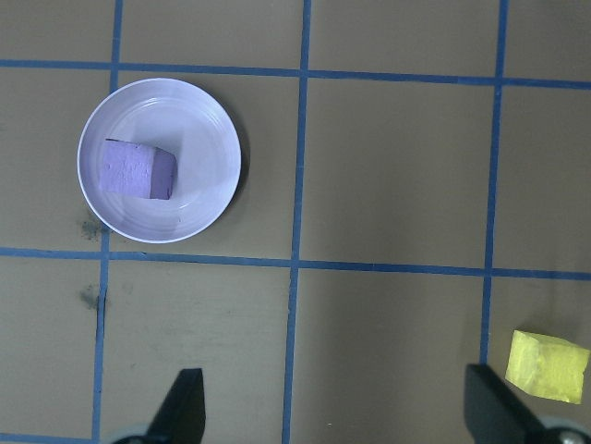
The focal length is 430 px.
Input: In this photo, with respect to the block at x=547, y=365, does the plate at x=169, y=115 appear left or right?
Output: left
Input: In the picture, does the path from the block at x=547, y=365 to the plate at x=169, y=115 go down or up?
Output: up
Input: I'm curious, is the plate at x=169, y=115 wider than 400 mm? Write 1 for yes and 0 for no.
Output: 0
